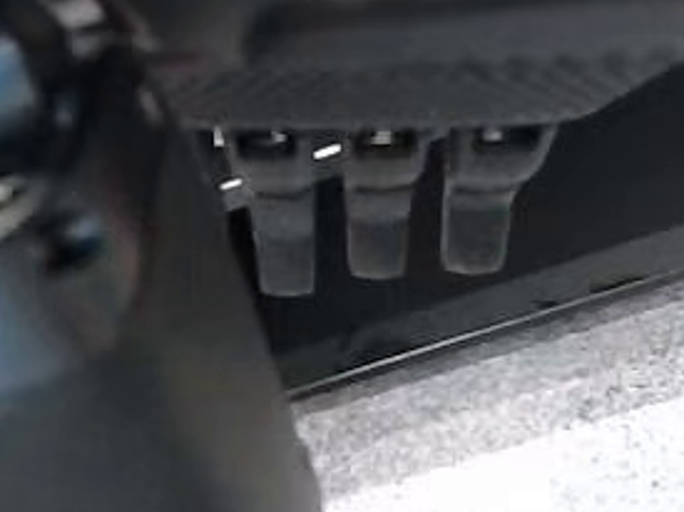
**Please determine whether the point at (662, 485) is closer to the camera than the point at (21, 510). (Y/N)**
N

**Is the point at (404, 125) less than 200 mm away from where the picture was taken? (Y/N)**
Y

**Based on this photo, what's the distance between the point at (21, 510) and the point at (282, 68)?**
42 mm

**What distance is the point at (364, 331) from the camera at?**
494 mm

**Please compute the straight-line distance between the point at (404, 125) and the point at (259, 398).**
31 mm

